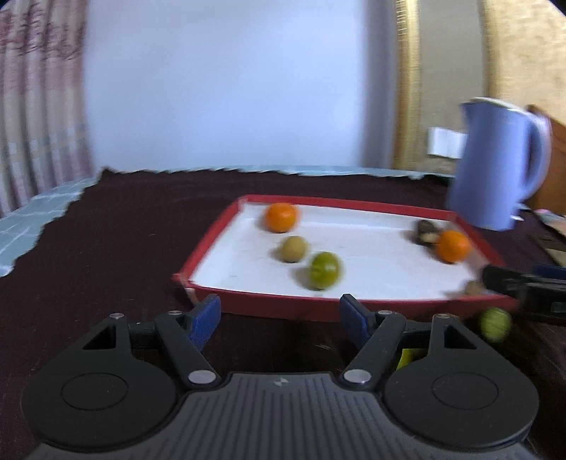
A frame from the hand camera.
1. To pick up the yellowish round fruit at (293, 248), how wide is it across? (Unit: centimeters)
3.1 cm
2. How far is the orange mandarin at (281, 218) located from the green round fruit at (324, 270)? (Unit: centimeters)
11.4 cm
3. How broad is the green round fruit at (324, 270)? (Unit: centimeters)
3.1 cm
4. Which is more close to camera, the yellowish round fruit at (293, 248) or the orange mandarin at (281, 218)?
the yellowish round fruit
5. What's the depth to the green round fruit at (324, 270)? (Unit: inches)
9.1 in
